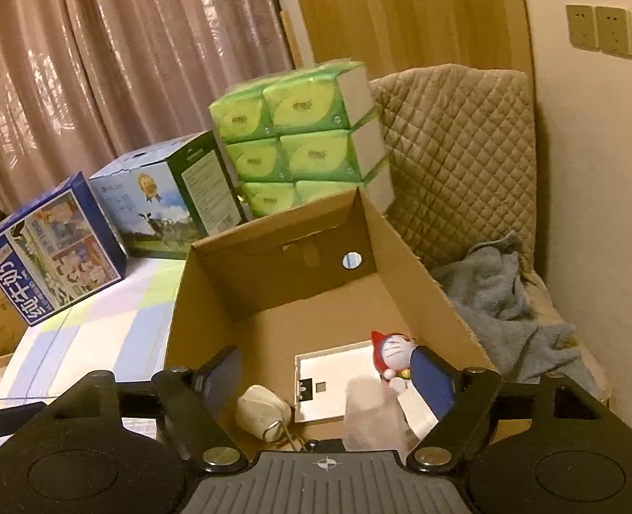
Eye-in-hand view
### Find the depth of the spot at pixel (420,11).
56.9 centimetres.

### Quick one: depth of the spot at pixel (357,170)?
50.1 centimetres.

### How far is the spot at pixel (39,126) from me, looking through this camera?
127.7 centimetres.

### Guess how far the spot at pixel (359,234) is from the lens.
43.8 centimetres.

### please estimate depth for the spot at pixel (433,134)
65.6 centimetres.

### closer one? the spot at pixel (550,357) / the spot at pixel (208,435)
The spot at pixel (208,435).

